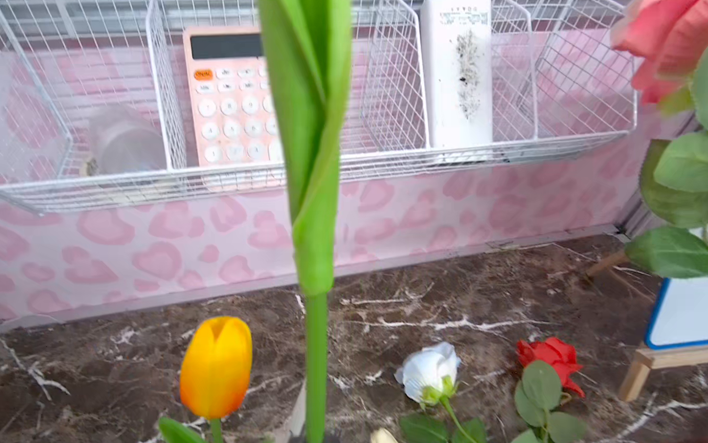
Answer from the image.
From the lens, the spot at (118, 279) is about 19in away.
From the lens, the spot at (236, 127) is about 12in away.
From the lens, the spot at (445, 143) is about 14in away.
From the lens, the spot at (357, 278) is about 24in away.
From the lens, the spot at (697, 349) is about 18in away.
